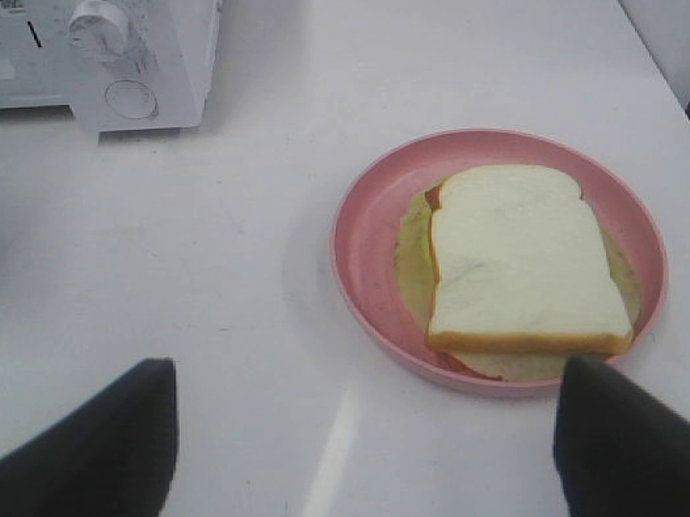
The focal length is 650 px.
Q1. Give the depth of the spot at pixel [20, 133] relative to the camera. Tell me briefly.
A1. 542 millimeters, roughly.

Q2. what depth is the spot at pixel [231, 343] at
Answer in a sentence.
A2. That's 413 millimeters.

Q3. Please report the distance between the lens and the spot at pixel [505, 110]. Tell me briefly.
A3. Maybe 538 millimeters.

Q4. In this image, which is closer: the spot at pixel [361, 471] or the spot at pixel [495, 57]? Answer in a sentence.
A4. That would be the spot at pixel [361, 471].

